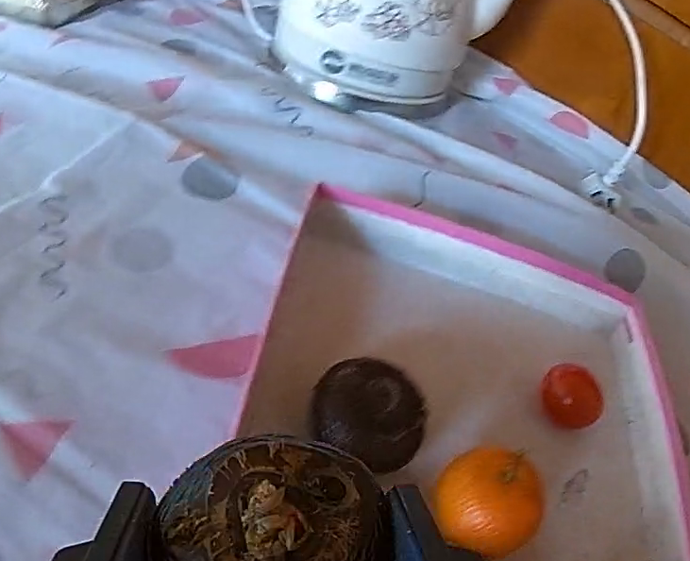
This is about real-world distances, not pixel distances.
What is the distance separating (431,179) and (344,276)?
0.347 feet

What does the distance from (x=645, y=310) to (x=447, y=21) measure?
240mm

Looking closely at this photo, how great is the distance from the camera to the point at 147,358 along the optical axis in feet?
0.705

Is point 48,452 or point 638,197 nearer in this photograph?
point 48,452

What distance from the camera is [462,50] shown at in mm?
424

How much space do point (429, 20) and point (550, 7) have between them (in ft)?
0.542

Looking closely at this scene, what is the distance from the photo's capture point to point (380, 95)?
42.1 cm

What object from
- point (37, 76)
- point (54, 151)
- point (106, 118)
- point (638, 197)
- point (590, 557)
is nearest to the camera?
point (590, 557)

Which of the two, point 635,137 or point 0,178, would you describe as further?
point 635,137

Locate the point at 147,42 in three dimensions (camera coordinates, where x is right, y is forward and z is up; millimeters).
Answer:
(-152, 423, 197)

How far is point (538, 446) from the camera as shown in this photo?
237 mm

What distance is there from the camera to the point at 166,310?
0.236 metres

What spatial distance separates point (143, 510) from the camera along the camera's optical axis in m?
0.098

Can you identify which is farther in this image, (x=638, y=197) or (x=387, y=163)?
(x=638, y=197)

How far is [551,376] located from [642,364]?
6.6 centimetres

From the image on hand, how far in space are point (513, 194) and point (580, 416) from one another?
160 mm

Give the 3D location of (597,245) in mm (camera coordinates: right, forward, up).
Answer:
(164, 351, 26)

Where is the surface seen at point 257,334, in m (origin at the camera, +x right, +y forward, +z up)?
(-0.037, 0.240, -0.023)

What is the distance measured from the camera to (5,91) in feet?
1.080

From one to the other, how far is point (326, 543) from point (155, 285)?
0.174 metres

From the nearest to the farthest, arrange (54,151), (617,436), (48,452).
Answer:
1. (48,452)
2. (617,436)
3. (54,151)

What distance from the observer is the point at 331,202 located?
0.923 ft

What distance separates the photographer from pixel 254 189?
0.308m
